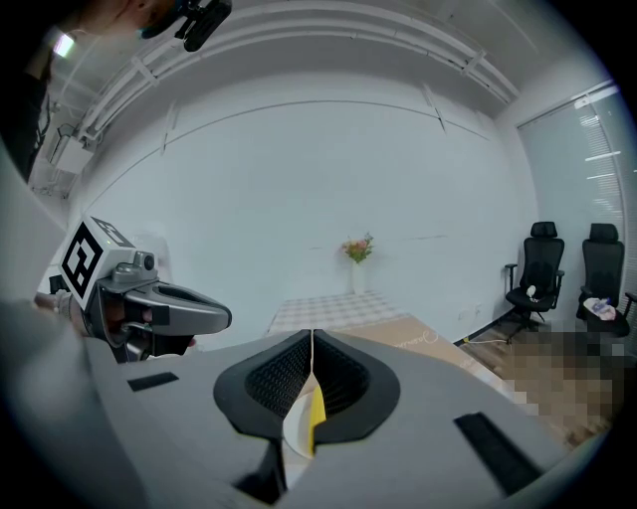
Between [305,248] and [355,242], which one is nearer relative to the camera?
[355,242]

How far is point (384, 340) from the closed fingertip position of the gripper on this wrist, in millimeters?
462

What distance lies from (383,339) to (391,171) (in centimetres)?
99.6

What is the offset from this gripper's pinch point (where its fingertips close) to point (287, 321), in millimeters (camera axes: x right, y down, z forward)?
(-126, 252, 540)

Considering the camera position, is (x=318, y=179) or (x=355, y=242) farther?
(x=318, y=179)

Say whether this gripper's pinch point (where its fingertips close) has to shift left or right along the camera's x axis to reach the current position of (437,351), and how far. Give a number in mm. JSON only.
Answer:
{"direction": "right", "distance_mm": 355}

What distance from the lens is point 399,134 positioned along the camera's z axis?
0.862m

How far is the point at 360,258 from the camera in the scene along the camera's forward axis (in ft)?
2.665

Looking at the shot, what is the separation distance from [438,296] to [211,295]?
5.508ft

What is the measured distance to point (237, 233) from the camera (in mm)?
898

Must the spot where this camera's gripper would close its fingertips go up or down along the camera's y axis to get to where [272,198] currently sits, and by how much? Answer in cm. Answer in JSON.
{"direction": "up", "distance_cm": 40.5}

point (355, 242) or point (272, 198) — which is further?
point (272, 198)

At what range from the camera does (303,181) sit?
0.880 meters

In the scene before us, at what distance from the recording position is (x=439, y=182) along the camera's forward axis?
88.9cm

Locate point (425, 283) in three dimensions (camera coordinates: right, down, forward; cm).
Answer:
(78.5, 21.0, 93.6)

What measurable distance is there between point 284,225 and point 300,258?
0.750ft

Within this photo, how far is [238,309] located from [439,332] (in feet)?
5.216

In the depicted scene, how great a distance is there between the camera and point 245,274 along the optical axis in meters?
0.915

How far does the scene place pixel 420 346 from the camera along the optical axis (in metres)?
0.362

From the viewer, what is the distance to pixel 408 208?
0.899 meters

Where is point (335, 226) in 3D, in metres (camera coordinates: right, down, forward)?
(0.119, -0.174, 0.900)

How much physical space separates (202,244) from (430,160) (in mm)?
1783

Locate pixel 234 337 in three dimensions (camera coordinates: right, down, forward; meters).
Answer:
(-0.601, 0.609, 0.947)

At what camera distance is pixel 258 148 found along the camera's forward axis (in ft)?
2.824

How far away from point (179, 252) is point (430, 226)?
1845 mm
